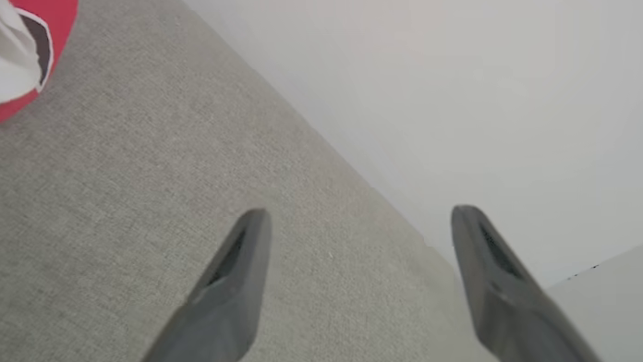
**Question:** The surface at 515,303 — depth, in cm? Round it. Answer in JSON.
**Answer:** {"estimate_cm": 7}

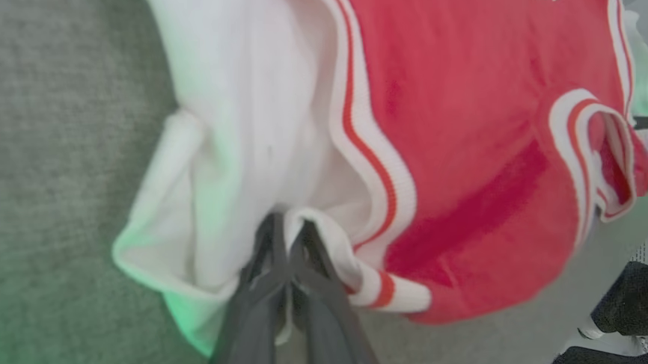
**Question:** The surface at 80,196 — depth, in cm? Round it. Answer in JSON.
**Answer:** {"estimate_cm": 6}

